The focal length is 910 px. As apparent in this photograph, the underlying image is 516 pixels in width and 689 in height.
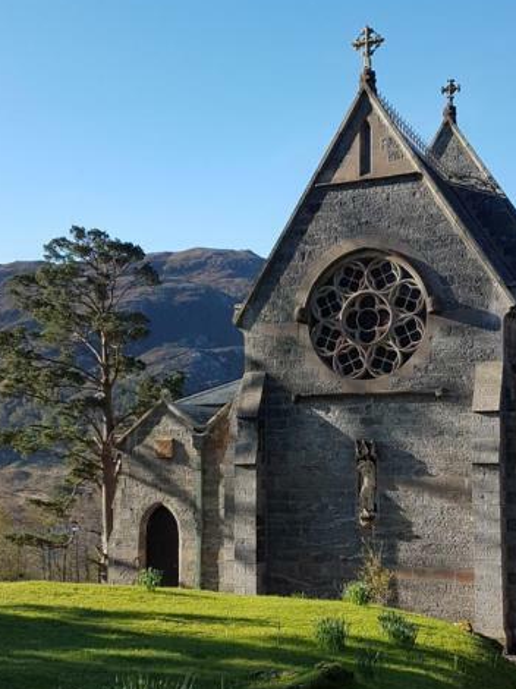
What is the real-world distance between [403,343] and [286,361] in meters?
3.91

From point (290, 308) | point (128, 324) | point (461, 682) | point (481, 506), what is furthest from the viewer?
point (128, 324)

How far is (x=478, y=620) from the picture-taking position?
24.2 metres

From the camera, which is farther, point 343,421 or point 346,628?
point 343,421

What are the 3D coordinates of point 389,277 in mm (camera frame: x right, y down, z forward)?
(4071, -2045, 28119)

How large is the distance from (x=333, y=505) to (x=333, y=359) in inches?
179

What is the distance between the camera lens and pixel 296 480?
92.5 ft

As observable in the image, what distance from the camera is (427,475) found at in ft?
85.9

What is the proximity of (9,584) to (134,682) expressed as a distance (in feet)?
43.3

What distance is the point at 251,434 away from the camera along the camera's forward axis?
28.5 metres

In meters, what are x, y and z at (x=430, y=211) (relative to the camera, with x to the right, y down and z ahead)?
(5.26, -4.02, 27.75)

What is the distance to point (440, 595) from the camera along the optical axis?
2540 cm

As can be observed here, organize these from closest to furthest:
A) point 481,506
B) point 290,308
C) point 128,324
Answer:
1. point 481,506
2. point 290,308
3. point 128,324

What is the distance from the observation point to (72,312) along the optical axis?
126 ft

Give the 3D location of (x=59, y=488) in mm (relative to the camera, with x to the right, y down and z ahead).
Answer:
(-9048, 6617, 41448)

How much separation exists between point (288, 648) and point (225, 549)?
51.5ft

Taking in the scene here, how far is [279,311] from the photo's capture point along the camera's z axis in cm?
2962

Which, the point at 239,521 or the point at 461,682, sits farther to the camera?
the point at 239,521

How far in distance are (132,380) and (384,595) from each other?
22819 mm

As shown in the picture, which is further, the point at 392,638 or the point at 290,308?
the point at 290,308

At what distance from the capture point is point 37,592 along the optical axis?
20.4m

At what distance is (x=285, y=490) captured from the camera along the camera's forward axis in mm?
28303

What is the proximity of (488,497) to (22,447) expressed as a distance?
67.1 ft
